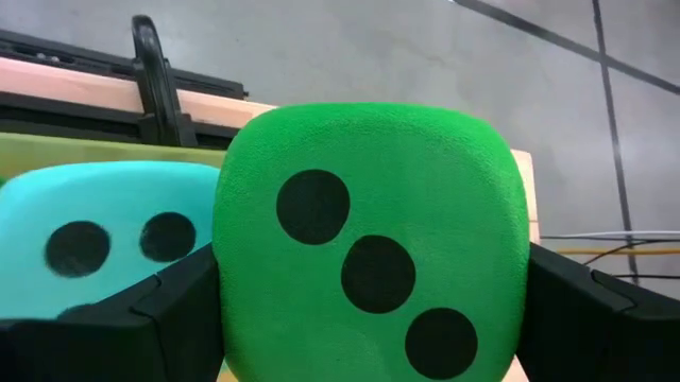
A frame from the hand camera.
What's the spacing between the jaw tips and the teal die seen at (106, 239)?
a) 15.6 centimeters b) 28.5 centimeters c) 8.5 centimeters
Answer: c
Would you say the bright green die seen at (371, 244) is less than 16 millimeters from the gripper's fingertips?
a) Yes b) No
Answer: b
